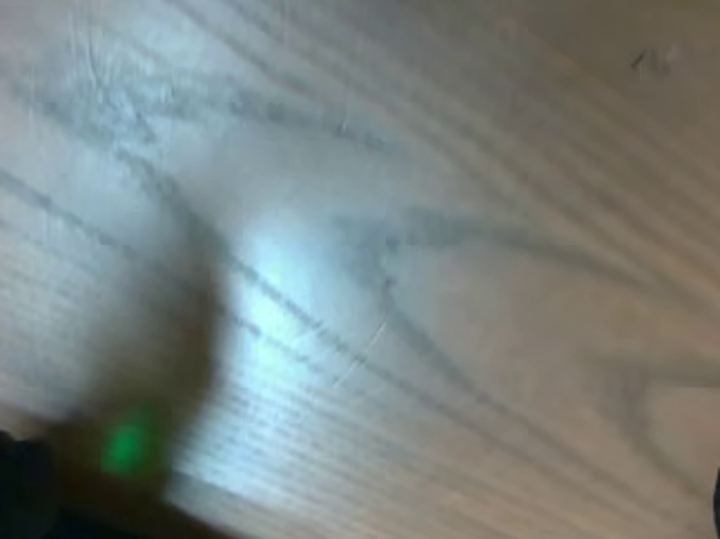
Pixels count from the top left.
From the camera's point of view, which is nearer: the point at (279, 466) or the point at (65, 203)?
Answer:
The point at (65, 203)
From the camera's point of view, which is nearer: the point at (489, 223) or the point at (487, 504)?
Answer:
The point at (489, 223)
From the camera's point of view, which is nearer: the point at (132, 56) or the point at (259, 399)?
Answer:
The point at (132, 56)
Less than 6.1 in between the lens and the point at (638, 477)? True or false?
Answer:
False
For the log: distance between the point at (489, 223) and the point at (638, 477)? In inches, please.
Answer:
~5.3 in
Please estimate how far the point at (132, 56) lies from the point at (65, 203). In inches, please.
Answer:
~2.2 in
